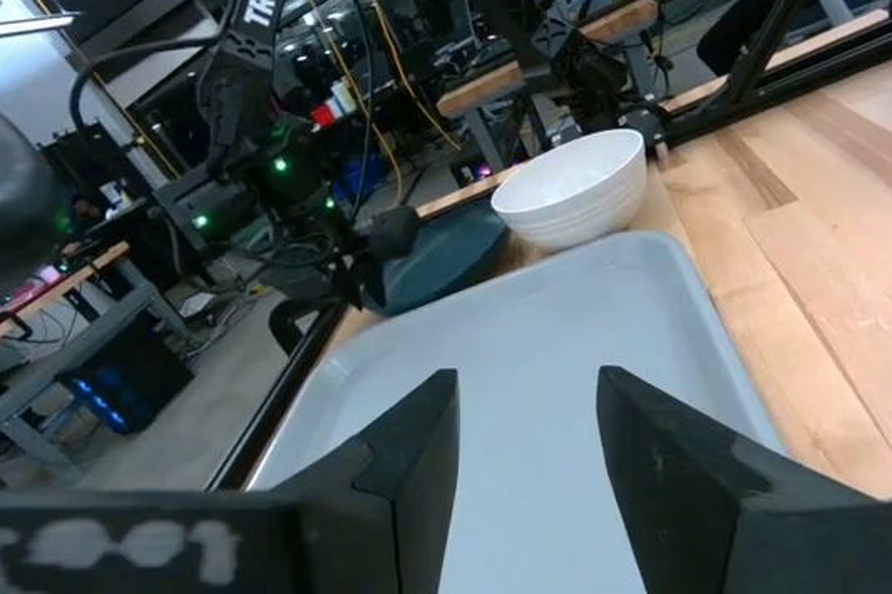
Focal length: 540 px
> Is the end effector offset to the right relative to the bowl near column 571, row 199?
A) Yes
B) No
B) No
> Where the bowl near column 571, row 199 currently is, that's where the tray near column 608, row 303 should go; what's the move in the camera's left/right, up/down and forward/back directions?
A) right 2.3 centimetres, down 8.9 centimetres, forward 3.8 centimetres
B) left 2.3 centimetres, up 8.9 centimetres, forward 3.8 centimetres
C) right 2.3 centimetres, up 8.9 centimetres, forward 3.8 centimetres
D) left 2.3 centimetres, down 8.9 centimetres, forward 3.8 centimetres
B) left 2.3 centimetres, up 8.9 centimetres, forward 3.8 centimetres
